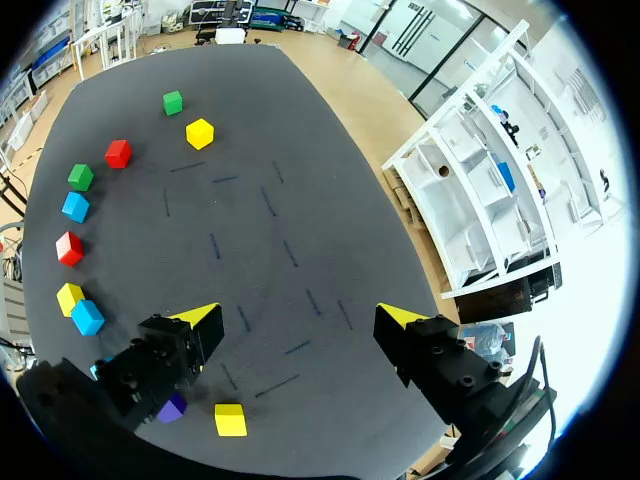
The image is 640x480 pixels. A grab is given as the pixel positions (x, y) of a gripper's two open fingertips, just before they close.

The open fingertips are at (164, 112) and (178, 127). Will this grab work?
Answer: No

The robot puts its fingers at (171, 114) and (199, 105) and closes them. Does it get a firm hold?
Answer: No

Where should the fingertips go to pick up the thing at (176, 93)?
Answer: [[159, 111], [185, 102]]

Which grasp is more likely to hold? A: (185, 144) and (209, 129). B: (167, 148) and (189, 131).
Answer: A

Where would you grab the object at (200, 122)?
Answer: [[182, 139], [217, 139]]

